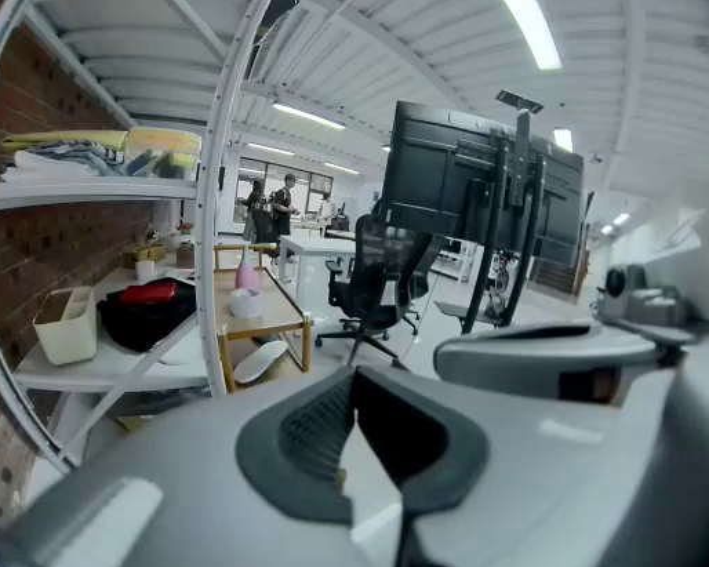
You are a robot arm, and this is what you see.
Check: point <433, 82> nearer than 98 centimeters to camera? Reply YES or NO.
NO

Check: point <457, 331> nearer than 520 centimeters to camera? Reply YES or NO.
YES

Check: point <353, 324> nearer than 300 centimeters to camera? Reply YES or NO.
YES

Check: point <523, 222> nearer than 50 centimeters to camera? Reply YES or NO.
NO

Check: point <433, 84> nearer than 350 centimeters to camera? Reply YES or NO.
YES

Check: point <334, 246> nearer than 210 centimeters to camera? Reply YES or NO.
YES

